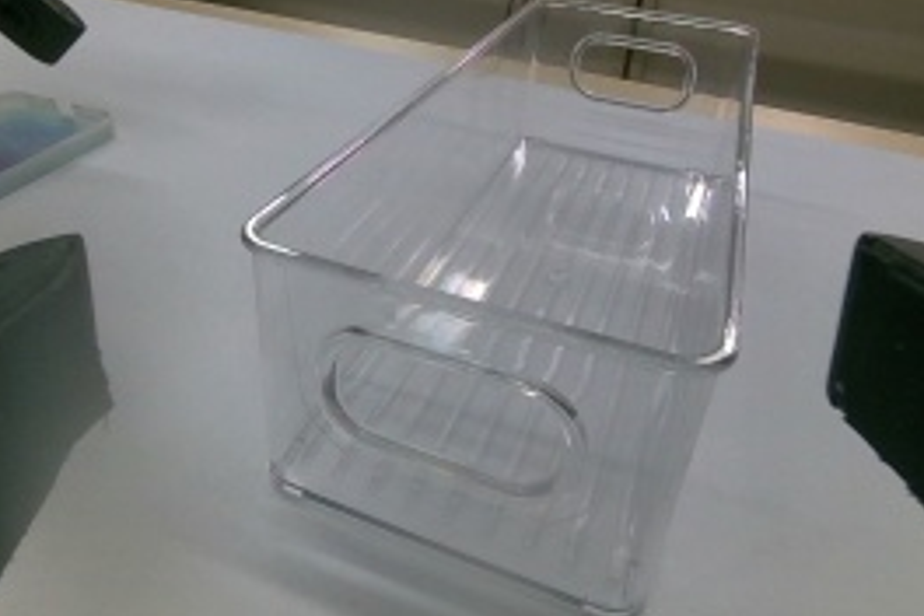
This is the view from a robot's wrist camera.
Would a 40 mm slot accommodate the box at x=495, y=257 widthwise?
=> No
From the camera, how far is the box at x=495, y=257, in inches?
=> 11 in
